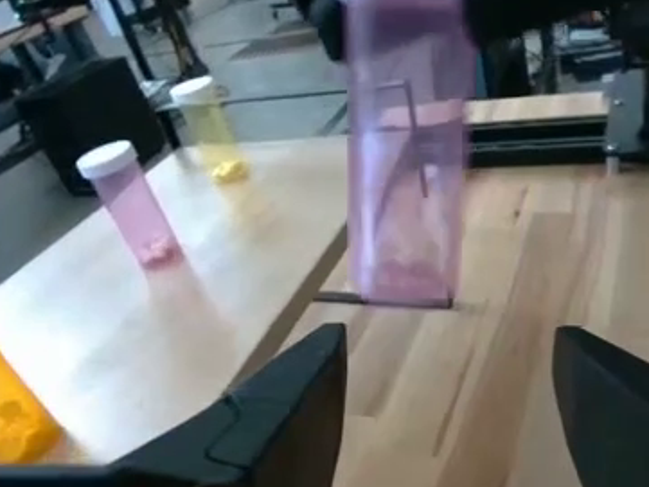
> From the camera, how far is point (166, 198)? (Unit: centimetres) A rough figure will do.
About 39 centimetres
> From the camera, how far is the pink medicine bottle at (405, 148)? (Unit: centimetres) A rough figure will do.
About 12 centimetres
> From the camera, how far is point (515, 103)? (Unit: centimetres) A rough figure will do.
About 72 centimetres
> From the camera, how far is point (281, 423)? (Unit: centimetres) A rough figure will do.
About 7 centimetres
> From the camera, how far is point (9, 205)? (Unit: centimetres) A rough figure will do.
About 349 centimetres
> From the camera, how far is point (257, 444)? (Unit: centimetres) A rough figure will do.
About 6 centimetres
